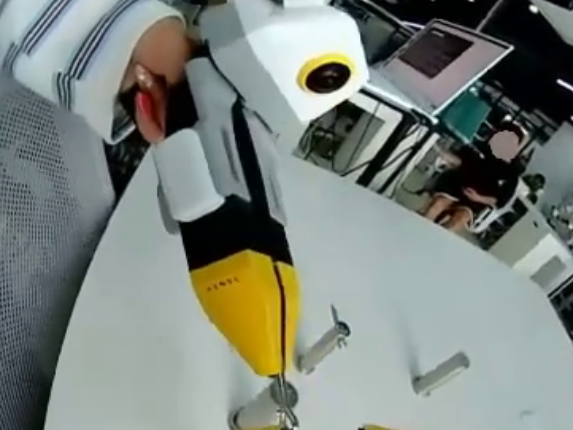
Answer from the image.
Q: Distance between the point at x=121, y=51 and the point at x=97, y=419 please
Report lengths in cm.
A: 21.3
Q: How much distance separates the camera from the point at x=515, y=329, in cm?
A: 53.2
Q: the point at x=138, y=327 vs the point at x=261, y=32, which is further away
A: point at x=138, y=327
